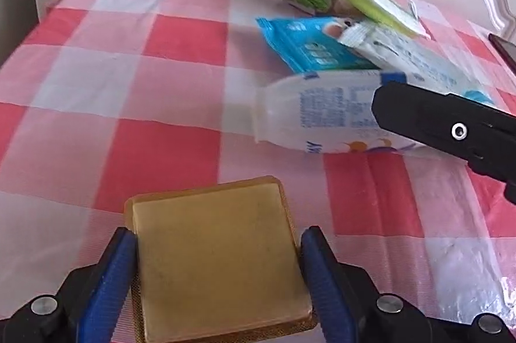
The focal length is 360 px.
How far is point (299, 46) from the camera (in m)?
0.228
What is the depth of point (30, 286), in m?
0.124
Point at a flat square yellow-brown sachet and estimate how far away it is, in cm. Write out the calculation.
Location: (220, 269)
Endpoints: (138, 277), (298, 253)
Span in the image = √((298 − 138)² + (277 − 253)²) = 162 px
Real span ≈ 5.4 cm
Distance from the camera = focal length × real span / span in the image = 360 × 5.4 / 162 = 12.0 cm
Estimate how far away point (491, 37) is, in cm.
37.4
